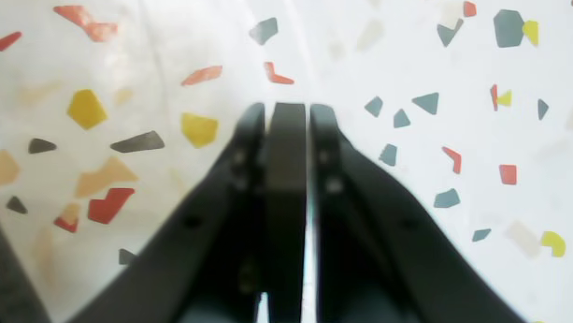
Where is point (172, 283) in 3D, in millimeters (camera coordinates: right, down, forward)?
(-16, 17, 71)

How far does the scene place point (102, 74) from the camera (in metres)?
0.173

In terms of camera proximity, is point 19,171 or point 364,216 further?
point 19,171

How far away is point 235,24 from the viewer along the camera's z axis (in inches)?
7.04

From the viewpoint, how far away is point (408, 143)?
0.191 m

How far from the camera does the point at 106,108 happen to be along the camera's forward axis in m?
0.174

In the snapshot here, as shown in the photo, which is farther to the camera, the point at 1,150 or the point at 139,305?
the point at 1,150

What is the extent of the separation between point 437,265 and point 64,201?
0.139 m

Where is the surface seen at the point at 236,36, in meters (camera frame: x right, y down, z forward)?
(-0.017, -0.043, 0.179)

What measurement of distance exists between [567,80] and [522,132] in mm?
28

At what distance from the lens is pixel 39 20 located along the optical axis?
0.556 ft

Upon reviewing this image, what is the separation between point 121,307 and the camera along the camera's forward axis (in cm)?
6.7

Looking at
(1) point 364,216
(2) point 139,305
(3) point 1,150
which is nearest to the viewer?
(2) point 139,305

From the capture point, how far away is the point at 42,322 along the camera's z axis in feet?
0.569

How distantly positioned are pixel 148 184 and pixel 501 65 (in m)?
0.138

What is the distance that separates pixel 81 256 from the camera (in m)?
0.175

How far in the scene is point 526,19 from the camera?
195 mm

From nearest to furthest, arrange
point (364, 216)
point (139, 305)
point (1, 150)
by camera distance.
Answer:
point (139, 305) < point (364, 216) < point (1, 150)

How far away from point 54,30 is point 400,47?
4.65 inches

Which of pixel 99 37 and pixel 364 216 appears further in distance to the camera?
pixel 99 37

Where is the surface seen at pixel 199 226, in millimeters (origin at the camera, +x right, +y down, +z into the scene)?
(-14, 11, 85)

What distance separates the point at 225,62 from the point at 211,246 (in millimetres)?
110

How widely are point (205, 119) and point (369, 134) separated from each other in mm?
59
